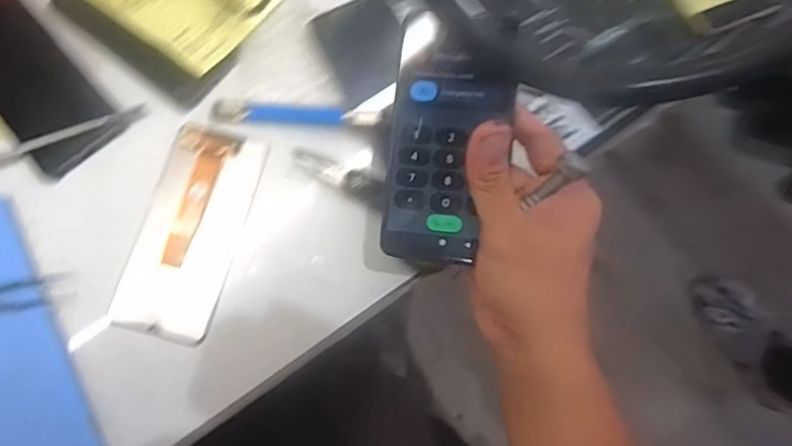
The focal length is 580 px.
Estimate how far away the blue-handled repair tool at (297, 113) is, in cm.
44.7
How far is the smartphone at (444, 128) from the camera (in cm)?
35.2
